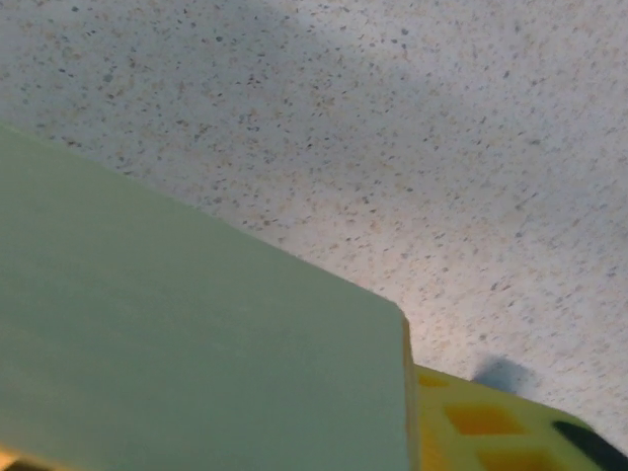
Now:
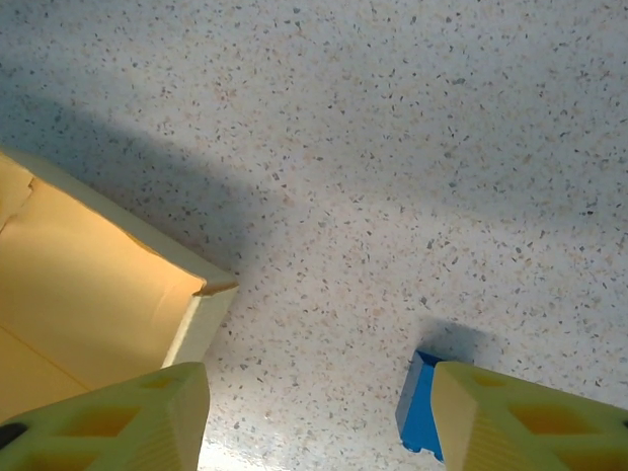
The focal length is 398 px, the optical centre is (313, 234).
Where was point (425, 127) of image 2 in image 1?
[504, 178]
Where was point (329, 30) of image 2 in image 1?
[433, 62]
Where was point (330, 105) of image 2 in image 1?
[425, 138]
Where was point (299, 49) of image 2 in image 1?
[402, 72]
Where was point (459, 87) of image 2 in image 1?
[534, 147]
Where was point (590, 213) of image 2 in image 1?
[611, 275]
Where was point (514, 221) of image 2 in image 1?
[559, 274]
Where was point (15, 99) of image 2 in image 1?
[46, 38]
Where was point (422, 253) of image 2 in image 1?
[487, 294]
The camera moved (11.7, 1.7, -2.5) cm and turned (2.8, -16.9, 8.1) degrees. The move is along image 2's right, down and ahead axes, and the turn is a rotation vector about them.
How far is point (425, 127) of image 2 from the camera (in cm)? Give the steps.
Same point in image 1: (504, 178)
Lens distortion: small
Without the rotation = (504, 178) rotated by (-2.8, 16.9, -8.1) degrees = (663, 147)
Disparity in x = 663 - 425 = 238 px
Pixels from centre = 663 - 313 = 350 px
Depth = (focal length × move right - pixels from centre × move ahead) / disparity = (398 × 11.7 - 350 × (-2.5)) / 238 = (4656.6 - (-875)) / 238 = 5531.6 / 238 = 23.2 cm
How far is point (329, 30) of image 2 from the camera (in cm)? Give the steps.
Same point in image 1: (433, 62)
Lens distortion: small
Without the rotation = (433, 62) rotated by (-2.8, 16.9, -8.1) degrees = (544, 37)
Disparity in x = 544 - 329 = 215 px
Pixels from centre = 544 - 313 = 231 px
Depth = (focal length × move right - pixels from centre × move ahead) / disparity = (398 × 11.7 - 231 × (-2.5)) / 215 = (4656.6 - (-577.5)) / 215 = 5234.1 / 215 = 24.3 cm
